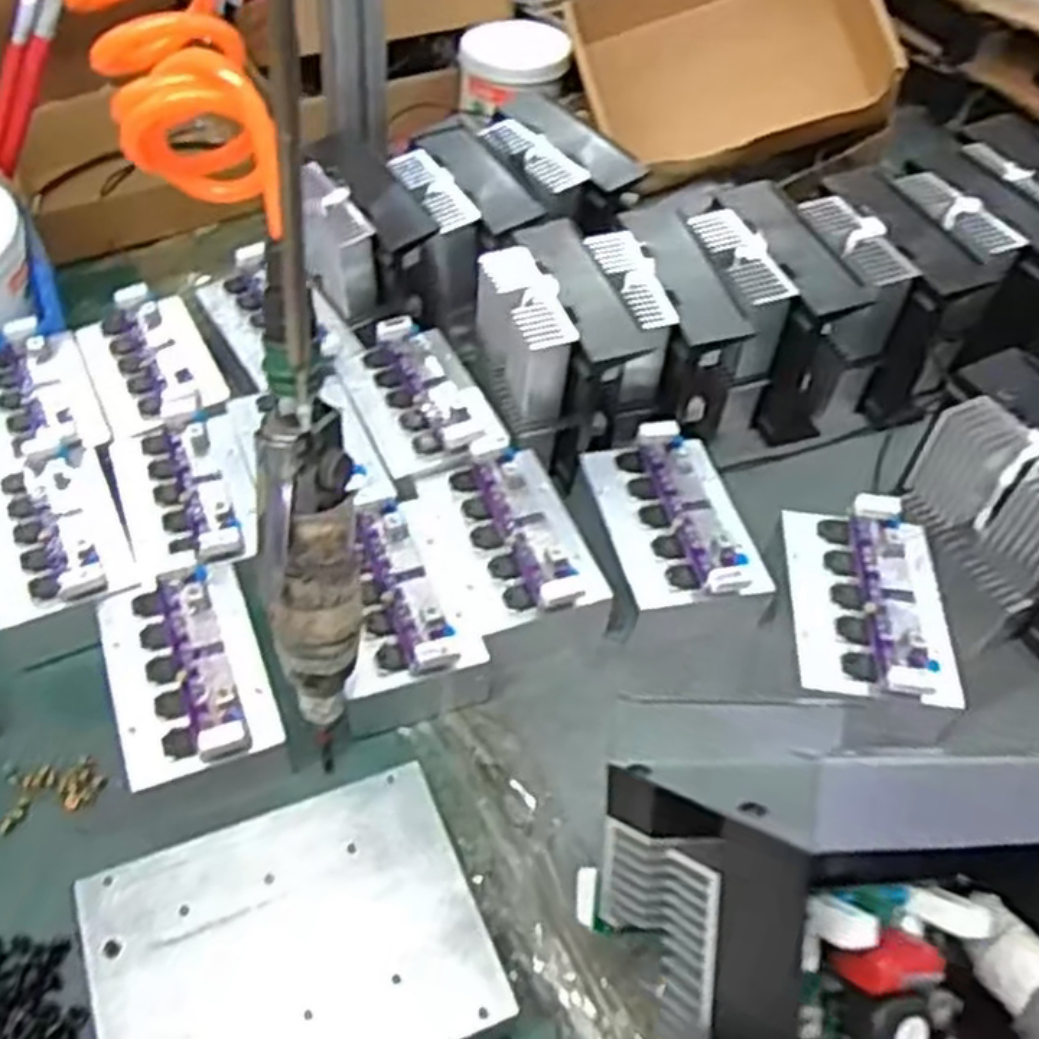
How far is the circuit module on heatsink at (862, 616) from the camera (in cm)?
54.3
